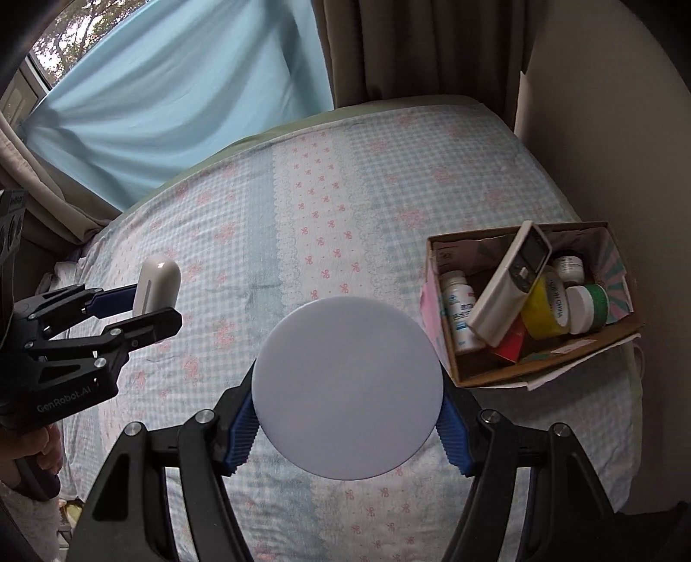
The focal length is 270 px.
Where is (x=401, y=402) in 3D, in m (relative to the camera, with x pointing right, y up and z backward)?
(0.019, -0.036, -0.084)

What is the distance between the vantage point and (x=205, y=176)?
0.584m

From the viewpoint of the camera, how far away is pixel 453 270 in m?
0.334

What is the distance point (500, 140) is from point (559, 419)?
0.563 metres

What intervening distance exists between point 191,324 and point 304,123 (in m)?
0.551

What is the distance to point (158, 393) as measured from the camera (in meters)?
0.403

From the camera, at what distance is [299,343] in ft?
0.295

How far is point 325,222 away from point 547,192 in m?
0.444

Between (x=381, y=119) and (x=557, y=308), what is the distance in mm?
539

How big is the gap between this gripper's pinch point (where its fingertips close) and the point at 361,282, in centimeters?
27.9

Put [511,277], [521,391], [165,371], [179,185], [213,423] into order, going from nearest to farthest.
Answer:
[213,423] → [511,277] → [521,391] → [165,371] → [179,185]

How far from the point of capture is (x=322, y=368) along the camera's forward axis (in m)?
0.088

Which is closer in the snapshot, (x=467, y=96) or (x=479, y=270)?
(x=479, y=270)

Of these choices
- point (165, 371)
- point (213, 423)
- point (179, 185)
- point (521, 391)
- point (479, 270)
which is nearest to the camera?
point (213, 423)

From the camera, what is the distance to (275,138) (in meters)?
0.554

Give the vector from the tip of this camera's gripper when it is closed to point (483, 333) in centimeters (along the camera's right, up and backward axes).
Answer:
(15.4, -0.6, -14.1)

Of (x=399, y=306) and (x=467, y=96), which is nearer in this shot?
(x=399, y=306)

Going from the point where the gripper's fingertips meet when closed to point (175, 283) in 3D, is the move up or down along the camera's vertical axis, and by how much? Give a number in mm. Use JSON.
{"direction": "up", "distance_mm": 44}

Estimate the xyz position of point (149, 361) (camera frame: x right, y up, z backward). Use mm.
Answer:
(-411, -136, -431)

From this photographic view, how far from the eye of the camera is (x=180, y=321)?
14.4 centimetres

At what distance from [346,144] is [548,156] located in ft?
1.974

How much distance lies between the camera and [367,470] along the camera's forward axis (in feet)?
0.261

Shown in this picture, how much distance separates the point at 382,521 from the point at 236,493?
23.1cm

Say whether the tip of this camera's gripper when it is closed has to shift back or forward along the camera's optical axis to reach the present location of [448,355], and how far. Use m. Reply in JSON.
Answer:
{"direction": "forward", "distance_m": 0.123}

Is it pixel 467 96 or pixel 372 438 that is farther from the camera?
pixel 467 96

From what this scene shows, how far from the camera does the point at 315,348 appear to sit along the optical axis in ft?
0.293

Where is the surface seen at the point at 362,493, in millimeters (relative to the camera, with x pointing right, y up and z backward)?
(21, -268, -289)
